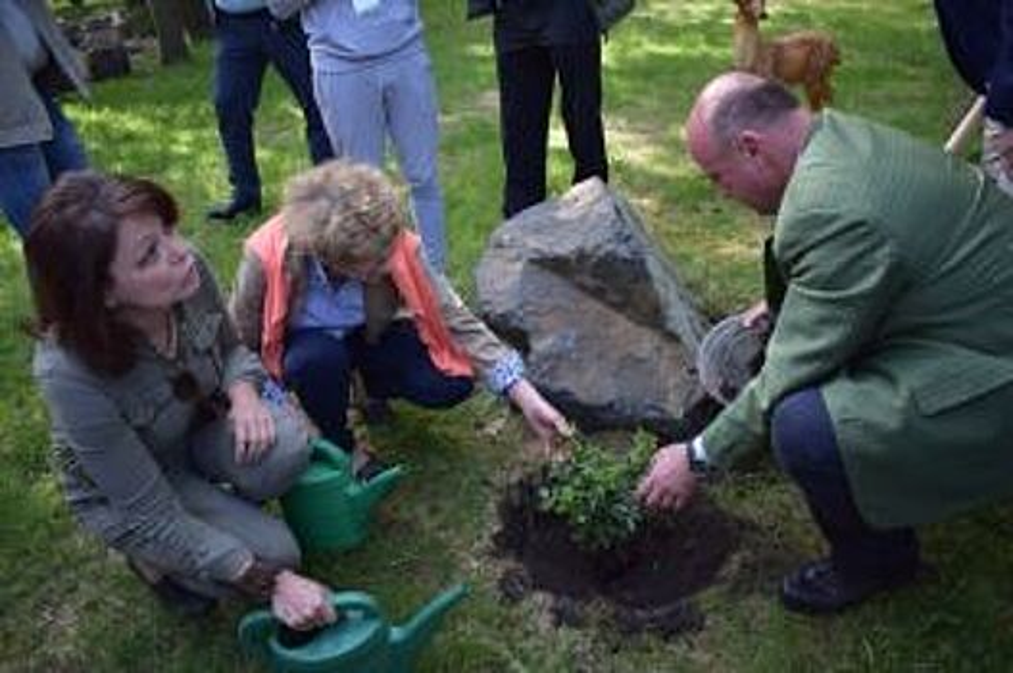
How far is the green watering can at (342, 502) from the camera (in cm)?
339.8
